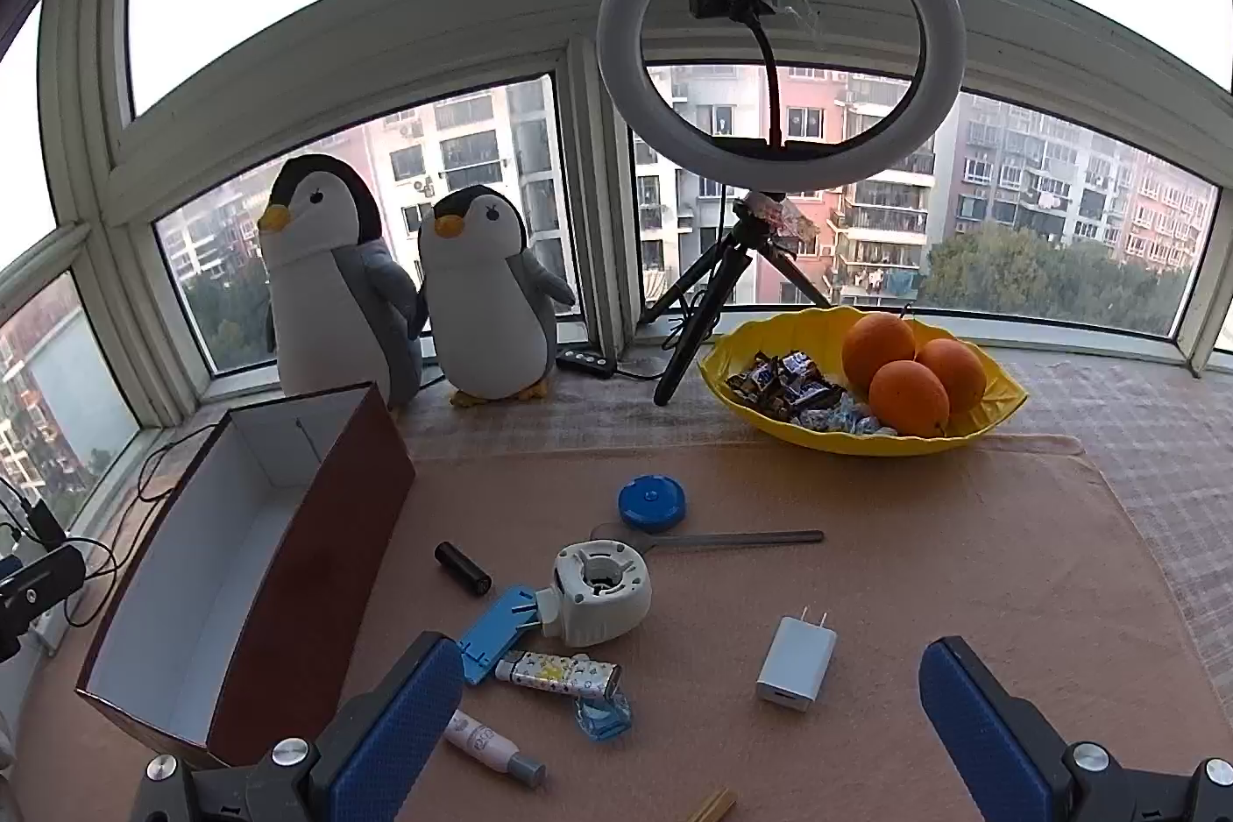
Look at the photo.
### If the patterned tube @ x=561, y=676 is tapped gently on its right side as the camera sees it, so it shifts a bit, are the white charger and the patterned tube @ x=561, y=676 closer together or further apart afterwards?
Further apart

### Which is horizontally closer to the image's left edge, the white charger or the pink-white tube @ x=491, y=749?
The pink-white tube

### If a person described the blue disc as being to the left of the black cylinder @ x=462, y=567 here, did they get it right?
No

